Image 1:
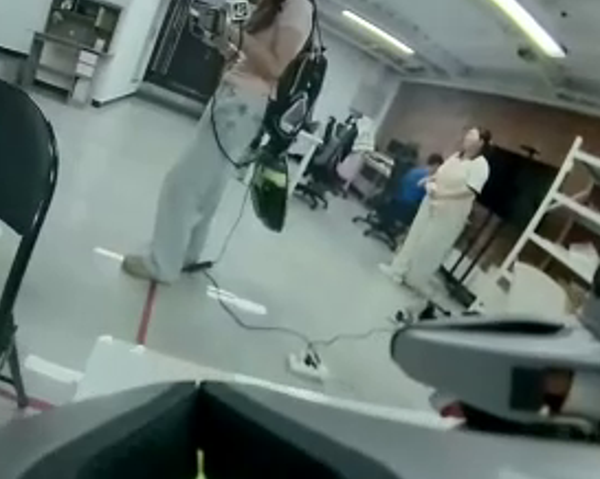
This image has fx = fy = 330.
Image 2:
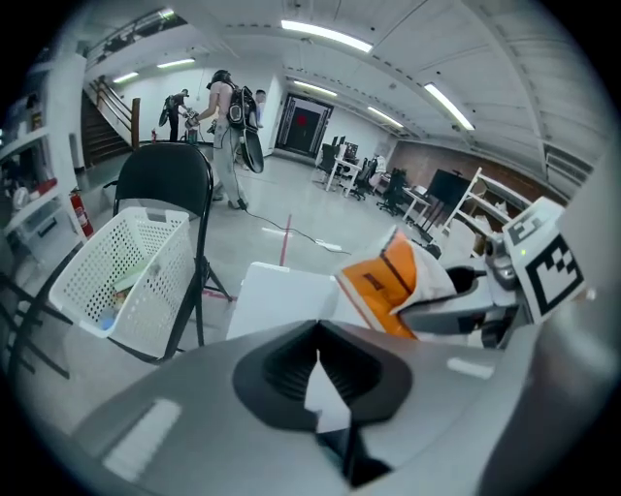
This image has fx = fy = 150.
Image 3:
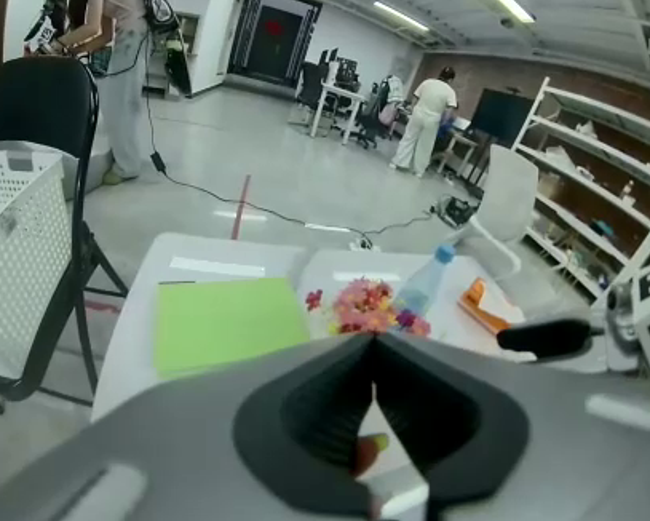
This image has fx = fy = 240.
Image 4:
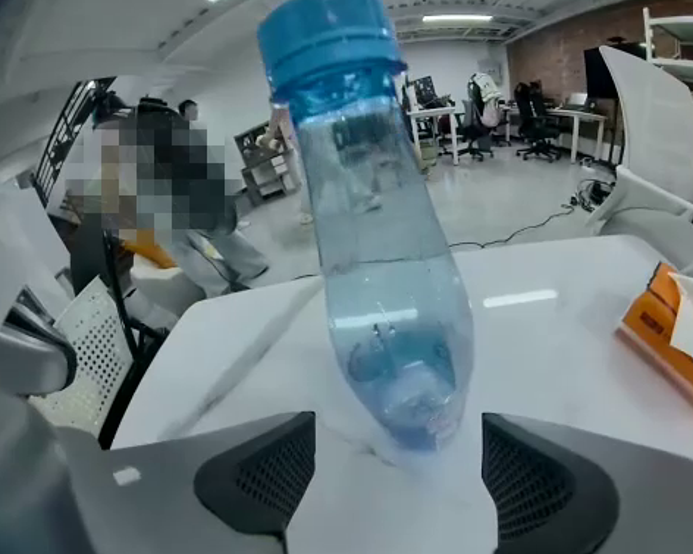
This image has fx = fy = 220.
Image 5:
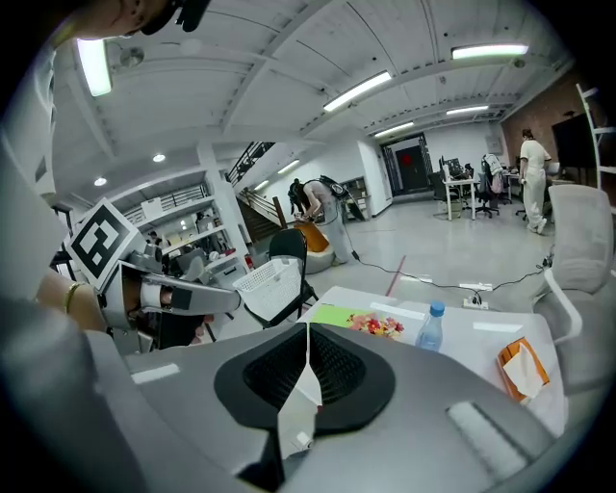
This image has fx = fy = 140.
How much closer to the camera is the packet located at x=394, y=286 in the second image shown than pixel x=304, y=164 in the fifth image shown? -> 469 cm
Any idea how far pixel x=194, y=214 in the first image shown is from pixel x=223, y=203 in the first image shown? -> 134 cm
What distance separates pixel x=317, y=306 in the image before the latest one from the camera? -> 33 cm
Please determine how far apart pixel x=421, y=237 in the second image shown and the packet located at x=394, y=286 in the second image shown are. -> 378 cm
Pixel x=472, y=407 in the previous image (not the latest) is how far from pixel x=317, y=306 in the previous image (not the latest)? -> 25 cm
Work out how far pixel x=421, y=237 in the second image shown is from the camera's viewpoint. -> 301 cm
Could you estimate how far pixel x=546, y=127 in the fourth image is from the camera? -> 205 cm
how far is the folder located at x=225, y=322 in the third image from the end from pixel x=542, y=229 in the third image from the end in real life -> 330 cm
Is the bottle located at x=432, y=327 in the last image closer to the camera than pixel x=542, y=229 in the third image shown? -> yes
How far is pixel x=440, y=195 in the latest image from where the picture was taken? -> 223 cm
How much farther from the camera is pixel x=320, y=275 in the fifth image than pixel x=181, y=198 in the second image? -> 156 cm
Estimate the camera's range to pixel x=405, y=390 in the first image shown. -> 170 cm
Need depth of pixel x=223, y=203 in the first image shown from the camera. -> 261 cm
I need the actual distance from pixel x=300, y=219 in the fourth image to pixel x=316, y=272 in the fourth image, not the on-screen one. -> 119 cm
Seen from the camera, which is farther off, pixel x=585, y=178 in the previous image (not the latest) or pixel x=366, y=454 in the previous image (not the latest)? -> pixel x=585, y=178 in the previous image (not the latest)
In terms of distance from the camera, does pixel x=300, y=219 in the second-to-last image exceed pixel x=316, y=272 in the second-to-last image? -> yes
